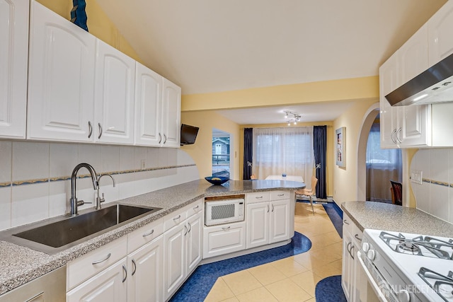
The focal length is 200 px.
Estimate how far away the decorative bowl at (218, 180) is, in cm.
293.9
